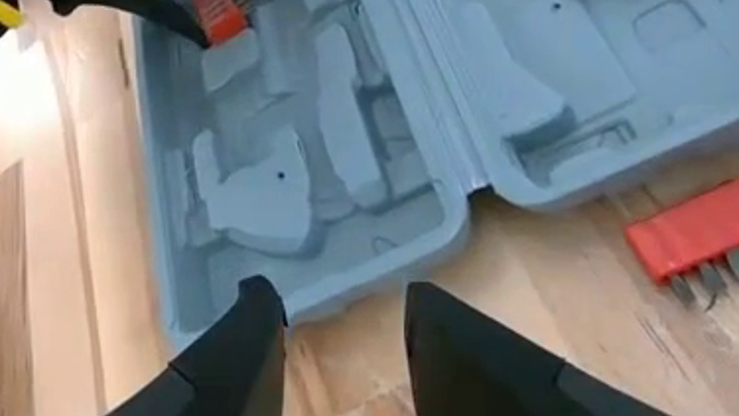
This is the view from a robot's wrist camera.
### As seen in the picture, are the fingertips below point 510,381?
no

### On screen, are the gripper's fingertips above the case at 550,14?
no

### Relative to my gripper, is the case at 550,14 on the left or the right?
right

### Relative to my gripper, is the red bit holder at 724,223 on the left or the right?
right

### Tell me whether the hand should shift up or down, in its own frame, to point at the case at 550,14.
up

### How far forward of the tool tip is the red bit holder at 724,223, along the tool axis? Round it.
about 0.06 m

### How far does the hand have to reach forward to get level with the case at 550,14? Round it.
about 0.14 m

